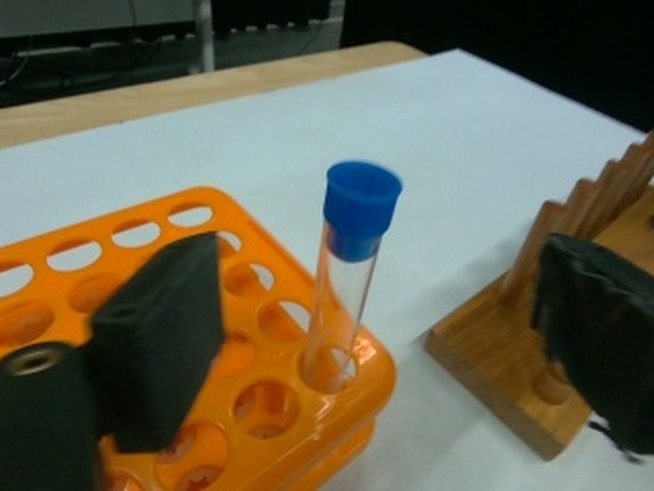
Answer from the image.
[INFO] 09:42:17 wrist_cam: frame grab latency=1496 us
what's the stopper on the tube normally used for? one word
Sealing
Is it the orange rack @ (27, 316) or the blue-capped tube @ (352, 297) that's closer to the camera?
the blue-capped tube
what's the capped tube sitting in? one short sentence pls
The capped tube is sitting in a corner hole of the plastic rack.
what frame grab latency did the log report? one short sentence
The log reported a frame grab latency of 1496 us.
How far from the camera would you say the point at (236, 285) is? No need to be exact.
6 in
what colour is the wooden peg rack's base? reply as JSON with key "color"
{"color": "brown"}
